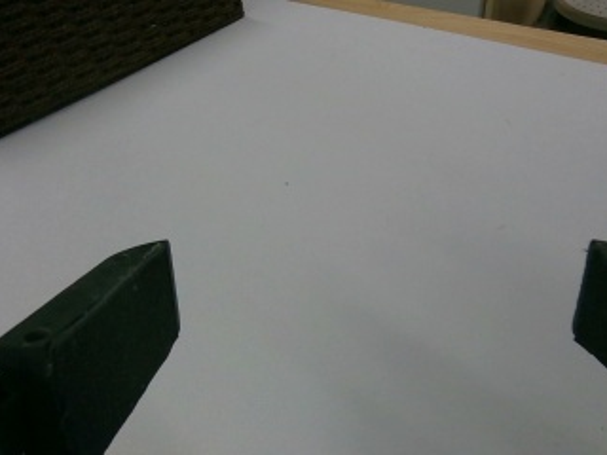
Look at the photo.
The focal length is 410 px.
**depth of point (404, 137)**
30.2 centimetres

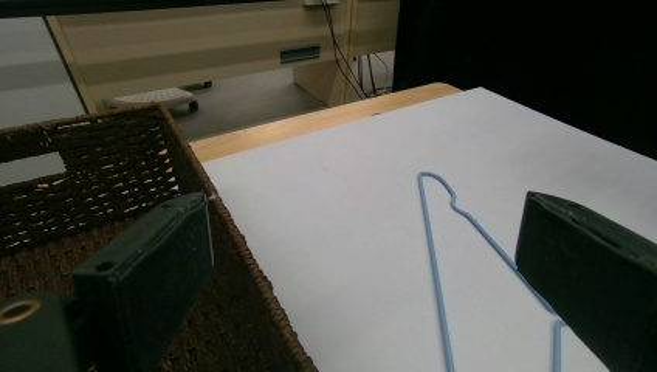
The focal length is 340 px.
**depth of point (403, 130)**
54.0 centimetres

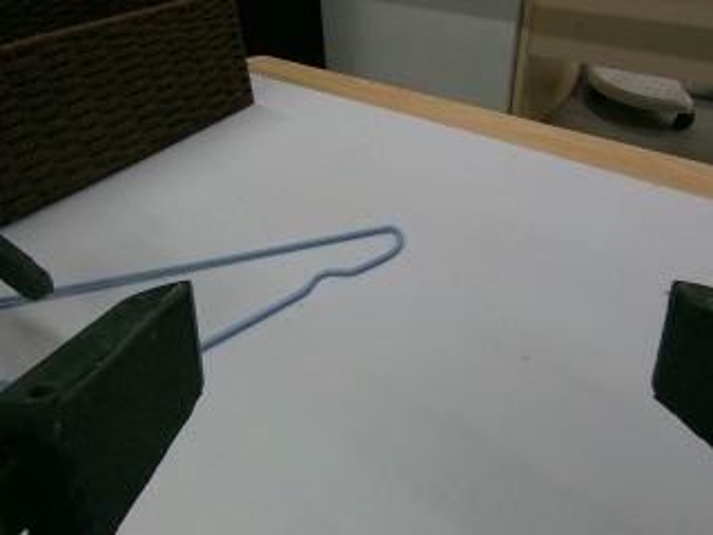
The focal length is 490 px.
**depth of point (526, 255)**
32.9 centimetres

